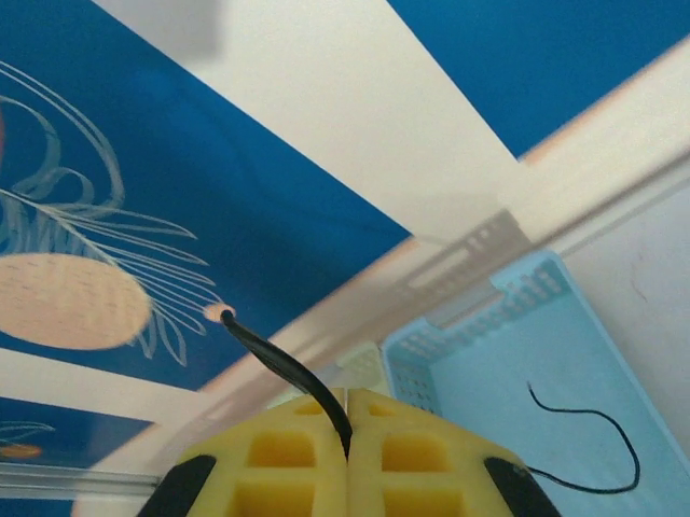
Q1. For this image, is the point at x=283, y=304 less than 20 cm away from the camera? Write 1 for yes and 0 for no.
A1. 0

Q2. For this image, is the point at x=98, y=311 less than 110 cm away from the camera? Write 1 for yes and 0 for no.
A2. 1

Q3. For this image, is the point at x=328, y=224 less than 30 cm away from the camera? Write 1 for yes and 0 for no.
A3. 0

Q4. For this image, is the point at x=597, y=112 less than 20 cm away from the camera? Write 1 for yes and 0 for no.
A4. 0

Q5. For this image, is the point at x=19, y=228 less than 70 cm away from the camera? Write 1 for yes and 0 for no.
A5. 1

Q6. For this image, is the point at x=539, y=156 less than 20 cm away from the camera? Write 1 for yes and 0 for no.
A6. 0

